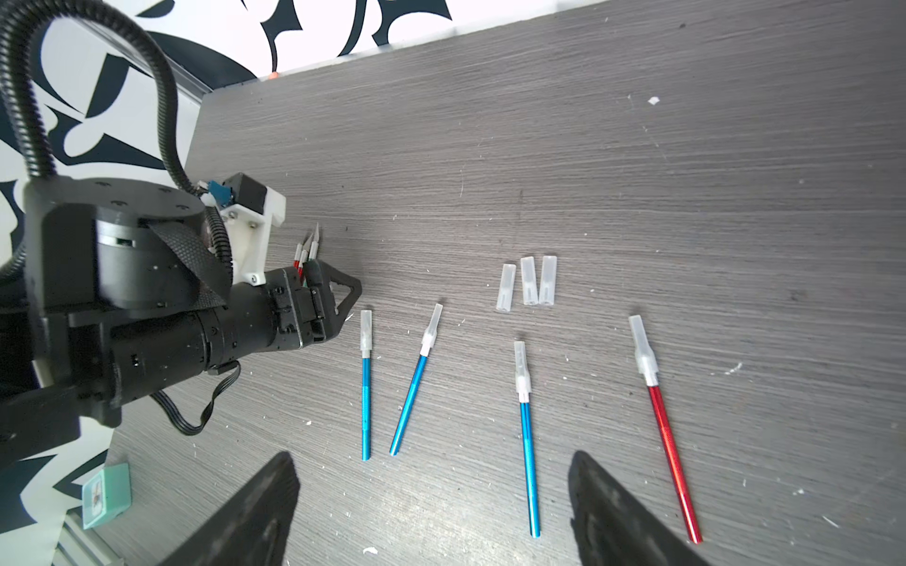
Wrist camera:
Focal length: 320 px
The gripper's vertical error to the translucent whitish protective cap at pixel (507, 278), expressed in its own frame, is 4 cm down.
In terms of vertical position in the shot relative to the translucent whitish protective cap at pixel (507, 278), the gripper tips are further down.
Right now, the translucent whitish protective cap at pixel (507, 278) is 22 cm from the gripper tips.
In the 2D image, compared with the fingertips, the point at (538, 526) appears lower.
